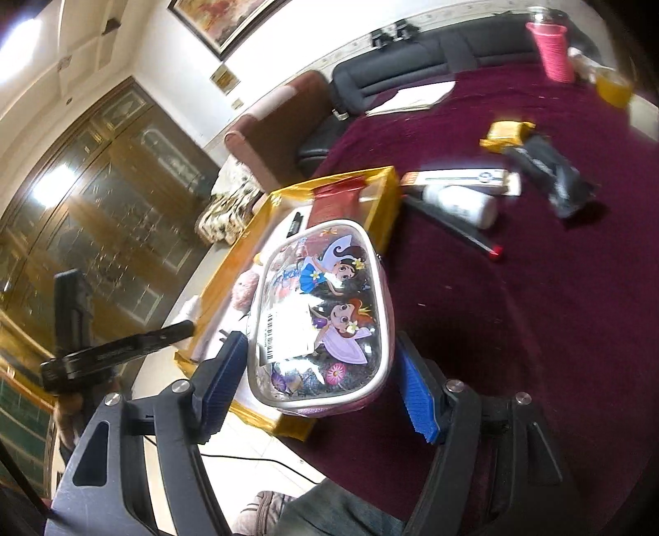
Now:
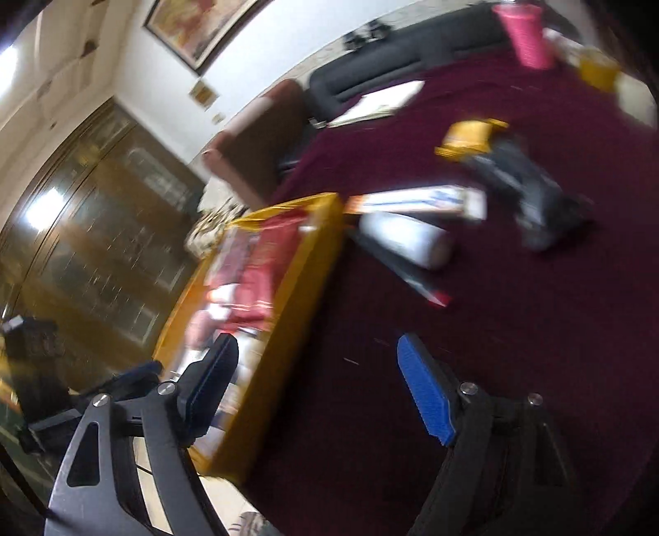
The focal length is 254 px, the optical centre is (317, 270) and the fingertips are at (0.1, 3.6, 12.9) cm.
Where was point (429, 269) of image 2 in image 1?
[481, 229]
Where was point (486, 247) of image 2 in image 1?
[524, 214]
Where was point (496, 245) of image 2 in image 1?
[532, 214]
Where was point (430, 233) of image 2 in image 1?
[485, 201]
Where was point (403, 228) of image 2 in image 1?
[463, 195]
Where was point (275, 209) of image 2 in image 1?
[326, 179]
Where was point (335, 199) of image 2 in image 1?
[391, 172]
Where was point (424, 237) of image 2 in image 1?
[482, 204]
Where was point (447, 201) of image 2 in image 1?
[492, 179]
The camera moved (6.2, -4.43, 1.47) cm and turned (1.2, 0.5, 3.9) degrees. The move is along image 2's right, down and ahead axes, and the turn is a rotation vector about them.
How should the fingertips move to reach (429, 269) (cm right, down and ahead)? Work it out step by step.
Match in image 1: (481, 229)
Lens distortion: too large to triangulate
Depth ≈ 18.9 cm
Right of the camera ≈ 9.0 cm
Down from the camera ≈ 0.0 cm
Offset = (right, down, depth) - fingertips = (9.0, 0.0, 18.9) - (0.1, 3.6, 12.9) = (8.9, -3.6, 6.0) cm
Would closing now pinch that exact spot? no
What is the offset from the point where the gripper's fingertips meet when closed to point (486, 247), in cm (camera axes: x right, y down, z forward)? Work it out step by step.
Match in image 1: (524, 214)
Lens distortion: too large to triangulate
Depth ≈ 17.0 cm
Right of the camera ≈ 13.5 cm
Down from the camera ≈ -1.8 cm
Offset = (right, down, depth) - fingertips = (13.5, -1.8, 17.0) - (0.1, 3.6, 12.9) = (13.4, -5.4, 4.1) cm
Would closing now pinch that exact spot? no
